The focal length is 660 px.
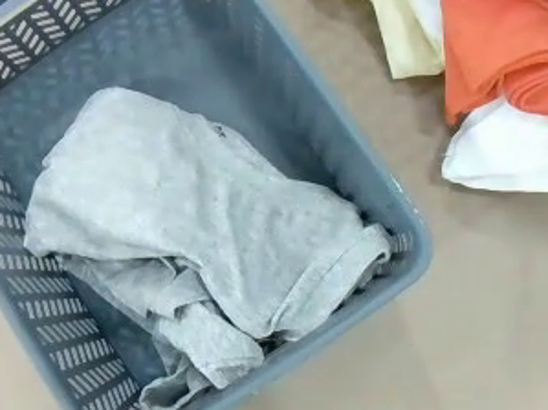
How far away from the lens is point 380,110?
489mm

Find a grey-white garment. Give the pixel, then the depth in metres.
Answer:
(187, 222), 0.388 metres

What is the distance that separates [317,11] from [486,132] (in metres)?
0.163

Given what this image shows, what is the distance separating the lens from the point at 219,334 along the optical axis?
1.229ft

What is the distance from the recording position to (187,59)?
0.493 m

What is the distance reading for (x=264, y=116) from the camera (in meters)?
0.485

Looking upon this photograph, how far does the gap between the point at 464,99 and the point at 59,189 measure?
267 millimetres

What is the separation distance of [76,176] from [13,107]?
13.0cm

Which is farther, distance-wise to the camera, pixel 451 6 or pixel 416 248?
pixel 451 6

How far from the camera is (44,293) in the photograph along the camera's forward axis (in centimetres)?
40.8

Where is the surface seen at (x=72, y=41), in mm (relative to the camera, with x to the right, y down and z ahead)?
(-157, -131, 497)

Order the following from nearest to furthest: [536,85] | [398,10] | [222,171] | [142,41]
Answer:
[536,85]
[222,171]
[398,10]
[142,41]

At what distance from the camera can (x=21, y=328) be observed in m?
0.347

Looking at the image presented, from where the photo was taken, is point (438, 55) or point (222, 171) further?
point (438, 55)

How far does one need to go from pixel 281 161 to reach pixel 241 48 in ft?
0.296

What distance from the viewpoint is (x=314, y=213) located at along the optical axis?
1.407 ft

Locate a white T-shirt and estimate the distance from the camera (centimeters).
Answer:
(536, 151), 42.8 centimeters

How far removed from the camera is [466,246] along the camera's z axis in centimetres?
47.5

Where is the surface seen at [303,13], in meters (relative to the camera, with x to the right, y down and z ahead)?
(0.023, -0.149, 0.500)
